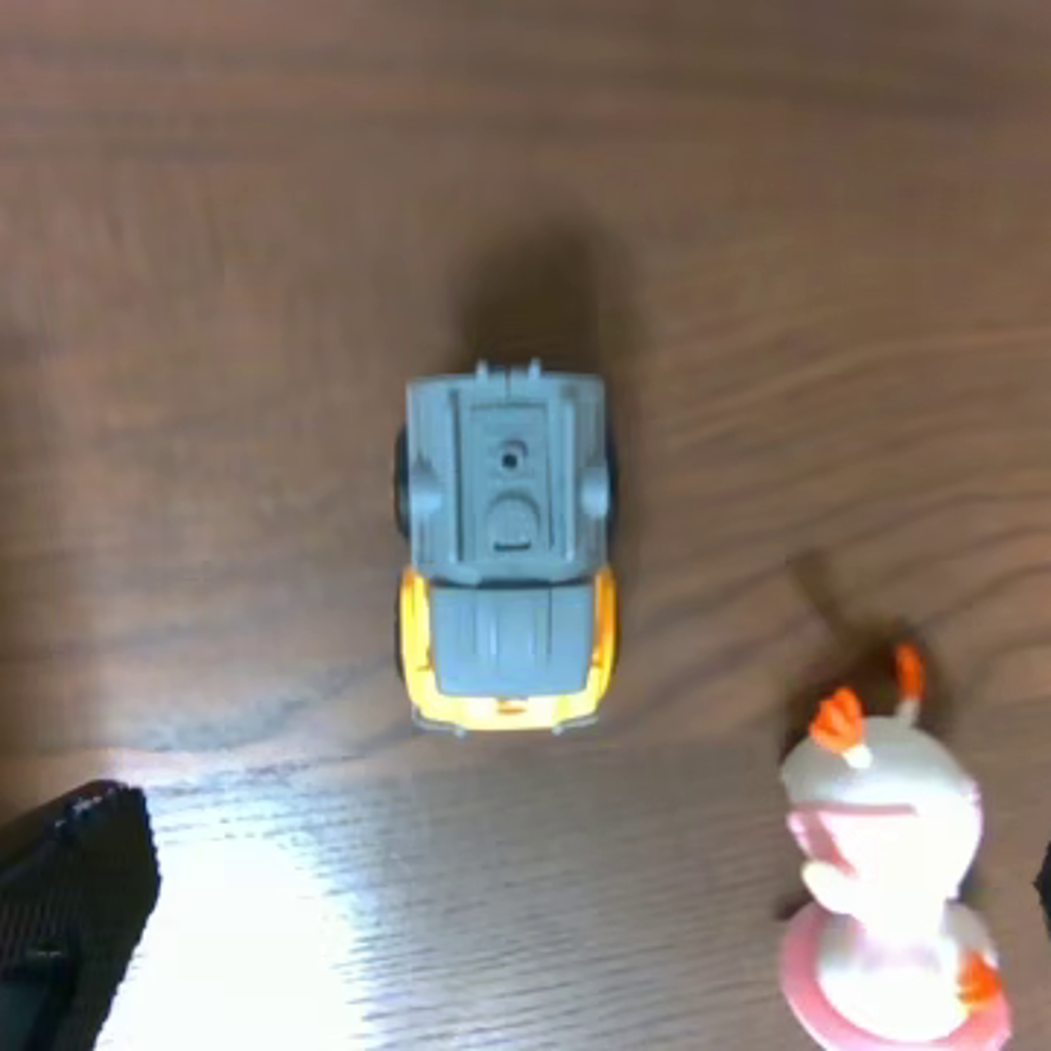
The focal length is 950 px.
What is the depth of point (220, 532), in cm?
28.6
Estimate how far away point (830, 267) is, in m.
0.300
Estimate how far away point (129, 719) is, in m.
0.288
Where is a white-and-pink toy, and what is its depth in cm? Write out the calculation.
Pixel: (886, 953)
Edges: (804, 867), (978, 843)
Apparent size = sqrt((978 - 804)^2 + (867 - 843)^2) = 176 px
True size ≈ 5.3 cm
Distance from the camera = focal length * true size / apparent size = 950 * 5.3 / 176 = 28.6 cm
